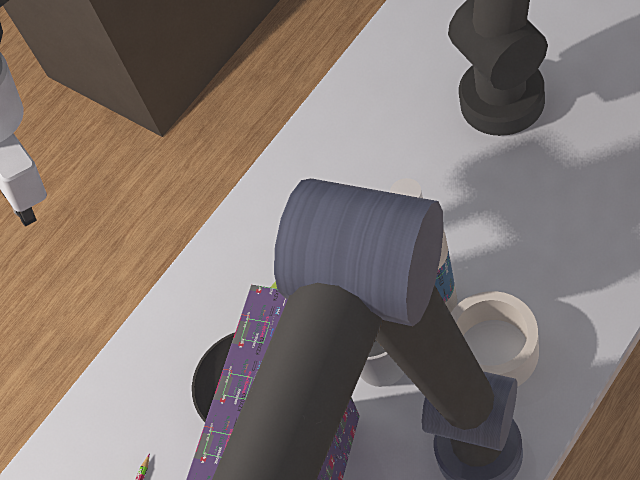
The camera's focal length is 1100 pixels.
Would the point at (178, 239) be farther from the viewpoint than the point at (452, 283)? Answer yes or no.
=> Yes
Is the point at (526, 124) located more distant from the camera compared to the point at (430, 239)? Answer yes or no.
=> Yes
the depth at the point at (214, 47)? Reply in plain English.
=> Looking through the camera, the point at (214, 47) is about 2.27 m away.
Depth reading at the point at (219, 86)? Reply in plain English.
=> Along the camera's viewing axis, the point at (219, 86) is 2.30 m out.
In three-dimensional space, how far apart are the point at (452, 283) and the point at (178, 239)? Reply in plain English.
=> The Euclidean distance from the point at (452, 283) to the point at (178, 239) measures 1.02 m.
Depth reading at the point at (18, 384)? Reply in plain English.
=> Along the camera's viewing axis, the point at (18, 384) is 2.03 m out.
